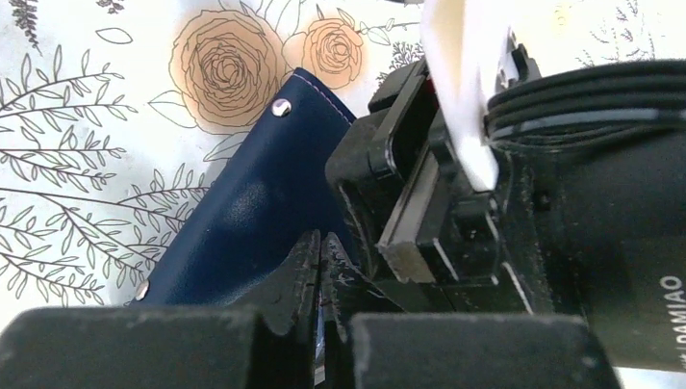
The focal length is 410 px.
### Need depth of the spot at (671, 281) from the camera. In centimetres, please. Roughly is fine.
7

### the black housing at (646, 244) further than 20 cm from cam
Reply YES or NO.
NO

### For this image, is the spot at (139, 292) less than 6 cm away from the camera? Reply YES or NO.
NO

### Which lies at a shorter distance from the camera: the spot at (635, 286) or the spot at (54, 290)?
spot at (635, 286)

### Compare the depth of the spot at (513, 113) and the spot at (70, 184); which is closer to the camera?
spot at (513, 113)

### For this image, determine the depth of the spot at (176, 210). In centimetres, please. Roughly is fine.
14

